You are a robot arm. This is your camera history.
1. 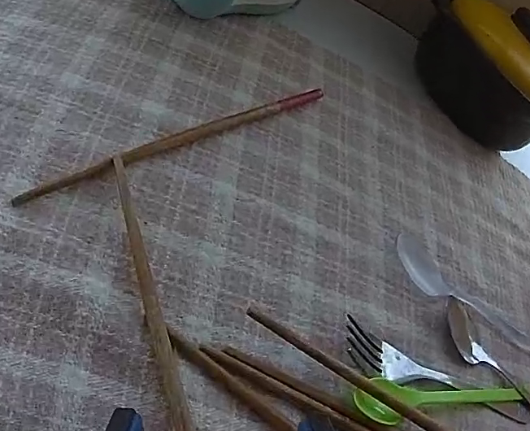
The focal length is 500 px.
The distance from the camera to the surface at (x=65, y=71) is 256 mm.
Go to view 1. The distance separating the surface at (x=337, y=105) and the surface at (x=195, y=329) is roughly 208 mm.
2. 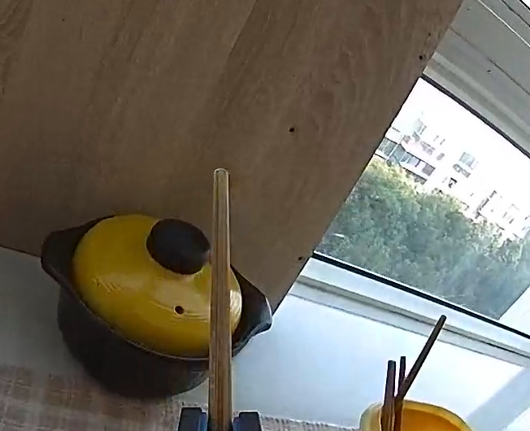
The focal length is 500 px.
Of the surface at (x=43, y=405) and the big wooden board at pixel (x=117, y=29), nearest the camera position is the surface at (x=43, y=405).
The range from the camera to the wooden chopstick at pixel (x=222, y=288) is 144 mm.
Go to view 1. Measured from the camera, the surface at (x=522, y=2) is 469 mm away.
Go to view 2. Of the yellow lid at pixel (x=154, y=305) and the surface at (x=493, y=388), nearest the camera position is the yellow lid at pixel (x=154, y=305).
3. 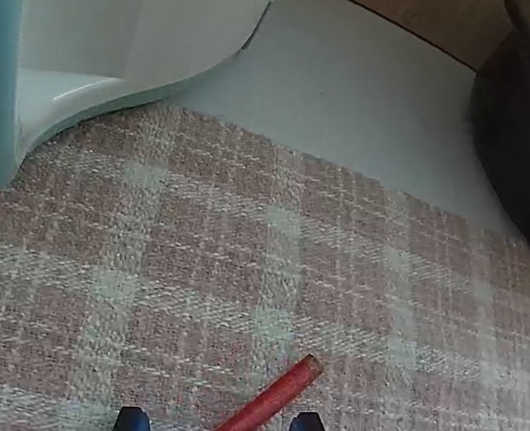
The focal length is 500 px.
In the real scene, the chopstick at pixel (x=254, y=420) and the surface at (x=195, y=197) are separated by 71 mm, point to point.
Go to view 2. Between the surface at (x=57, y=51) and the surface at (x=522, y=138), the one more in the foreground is the surface at (x=57, y=51).
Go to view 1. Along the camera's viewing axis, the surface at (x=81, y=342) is 184 mm out.
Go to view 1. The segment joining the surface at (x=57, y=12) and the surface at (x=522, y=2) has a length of 467 mm.
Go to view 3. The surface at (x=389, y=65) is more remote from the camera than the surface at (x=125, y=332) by 133 mm.
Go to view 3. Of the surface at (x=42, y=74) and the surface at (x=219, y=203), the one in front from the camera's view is the surface at (x=42, y=74).
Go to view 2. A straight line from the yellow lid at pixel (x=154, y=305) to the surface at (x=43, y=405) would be 115 mm long.
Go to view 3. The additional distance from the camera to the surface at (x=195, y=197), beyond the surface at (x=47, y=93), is 38 mm.
